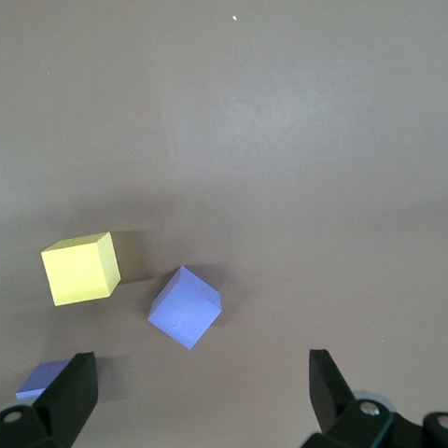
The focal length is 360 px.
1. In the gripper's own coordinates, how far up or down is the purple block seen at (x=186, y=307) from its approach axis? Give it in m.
0.059 meters down.
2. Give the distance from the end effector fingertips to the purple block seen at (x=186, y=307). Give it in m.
About 0.243 meters.
